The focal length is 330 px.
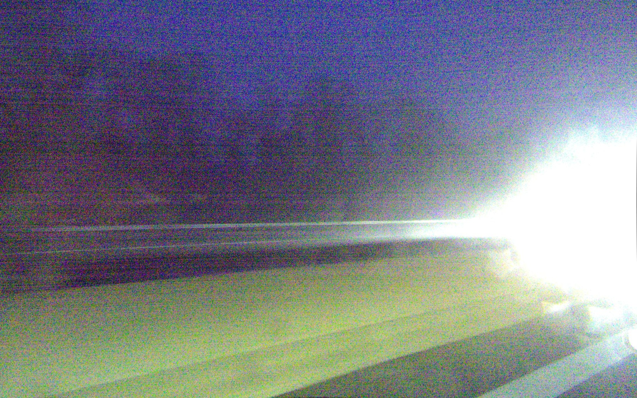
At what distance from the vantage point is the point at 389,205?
48998 millimetres

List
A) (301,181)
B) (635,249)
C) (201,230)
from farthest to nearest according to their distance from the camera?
(301,181) → (201,230) → (635,249)

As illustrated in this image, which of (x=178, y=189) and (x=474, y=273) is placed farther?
(x=178, y=189)

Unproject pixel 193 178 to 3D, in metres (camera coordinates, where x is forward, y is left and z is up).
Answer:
(35.81, 13.97, 2.38)

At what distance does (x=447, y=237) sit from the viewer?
18.7 ft

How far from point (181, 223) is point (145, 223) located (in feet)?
8.71

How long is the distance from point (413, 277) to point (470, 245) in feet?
5.10

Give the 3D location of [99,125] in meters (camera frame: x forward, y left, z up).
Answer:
(30.14, 20.48, 6.73)

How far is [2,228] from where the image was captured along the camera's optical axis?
2139 centimetres

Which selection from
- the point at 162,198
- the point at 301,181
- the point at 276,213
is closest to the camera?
the point at 162,198

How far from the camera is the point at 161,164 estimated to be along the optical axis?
3263 centimetres

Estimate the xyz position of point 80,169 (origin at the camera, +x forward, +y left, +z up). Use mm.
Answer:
(27715, 20397, 2601)

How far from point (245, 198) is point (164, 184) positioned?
8396 mm

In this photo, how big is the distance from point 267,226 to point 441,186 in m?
33.9

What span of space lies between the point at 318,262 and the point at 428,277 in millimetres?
1261

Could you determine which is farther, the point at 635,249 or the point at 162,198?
the point at 162,198

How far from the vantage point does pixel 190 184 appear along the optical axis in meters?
34.8

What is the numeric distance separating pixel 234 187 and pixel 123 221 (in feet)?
43.8

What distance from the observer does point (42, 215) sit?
26242mm

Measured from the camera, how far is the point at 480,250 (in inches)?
169

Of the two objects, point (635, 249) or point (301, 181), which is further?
point (301, 181)

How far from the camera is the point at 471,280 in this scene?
4.15 metres

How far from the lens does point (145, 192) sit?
3285cm
